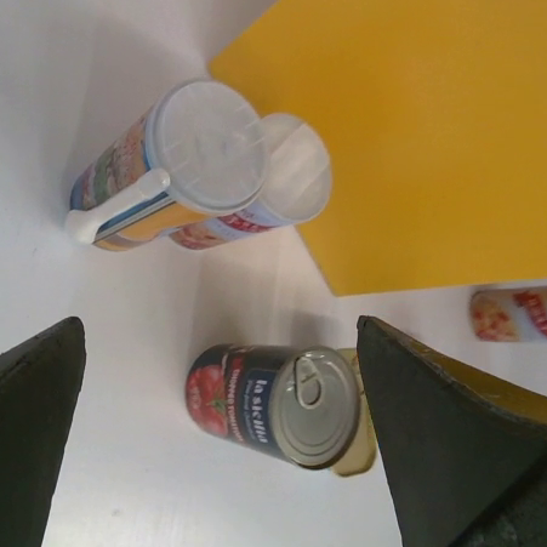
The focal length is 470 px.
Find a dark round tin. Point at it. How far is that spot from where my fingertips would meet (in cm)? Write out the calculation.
Where the fingertips would meet: pixel (219, 329), depth: about 14.9 cm
Dark round tin: pixel (284, 402), depth: about 27.8 cm
Forward = object depth - fingertip depth = 27.8 - 14.9 = 12.9 cm
Right of the fingertips: about 3.6 cm
Down from the fingertips: about 5.9 cm
Distance = sqrt(forward^2 + right^2 + down^2) = sqrt(12.9^2 + 3.6^2 + 5.9^2) = 14.6 cm
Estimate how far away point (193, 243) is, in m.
0.355
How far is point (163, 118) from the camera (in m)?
0.210
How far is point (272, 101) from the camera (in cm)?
37.3
